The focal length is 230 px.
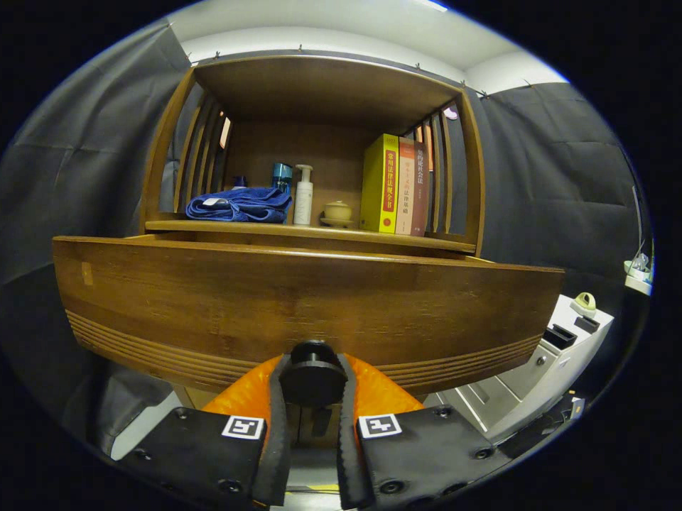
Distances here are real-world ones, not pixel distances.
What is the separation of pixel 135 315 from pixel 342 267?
0.629ft

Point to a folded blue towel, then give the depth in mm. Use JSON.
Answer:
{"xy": [241, 204], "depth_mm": 398}

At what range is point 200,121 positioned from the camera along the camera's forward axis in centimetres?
39.8

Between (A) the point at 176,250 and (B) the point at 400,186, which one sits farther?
(B) the point at 400,186

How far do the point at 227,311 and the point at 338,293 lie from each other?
0.084m

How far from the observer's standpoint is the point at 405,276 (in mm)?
169

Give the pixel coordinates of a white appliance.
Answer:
(547, 361)

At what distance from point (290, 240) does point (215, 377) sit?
25.0cm

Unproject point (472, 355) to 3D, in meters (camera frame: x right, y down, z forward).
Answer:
(0.138, 0.113, 0.189)

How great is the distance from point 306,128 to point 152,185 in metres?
0.552

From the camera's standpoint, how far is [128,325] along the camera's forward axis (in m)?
0.139

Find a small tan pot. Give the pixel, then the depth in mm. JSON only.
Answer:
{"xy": [337, 211], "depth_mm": 643}

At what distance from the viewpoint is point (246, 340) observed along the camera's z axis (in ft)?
0.515

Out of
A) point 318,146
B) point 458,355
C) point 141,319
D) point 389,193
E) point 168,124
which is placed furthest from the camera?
point 318,146

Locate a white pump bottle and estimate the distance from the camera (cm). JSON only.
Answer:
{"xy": [303, 196], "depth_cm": 64.8}

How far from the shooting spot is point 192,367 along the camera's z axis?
0.480ft

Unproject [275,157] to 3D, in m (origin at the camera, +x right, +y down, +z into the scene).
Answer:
(-0.201, -0.364, 0.663)

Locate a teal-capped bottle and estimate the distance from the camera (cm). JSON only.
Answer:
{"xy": [280, 174], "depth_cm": 60.8}

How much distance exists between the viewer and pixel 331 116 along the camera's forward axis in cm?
60.5

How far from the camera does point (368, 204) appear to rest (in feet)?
2.119

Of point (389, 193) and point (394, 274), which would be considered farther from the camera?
point (389, 193)

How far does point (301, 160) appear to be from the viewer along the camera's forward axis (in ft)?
2.228

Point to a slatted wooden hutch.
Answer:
[323,86]
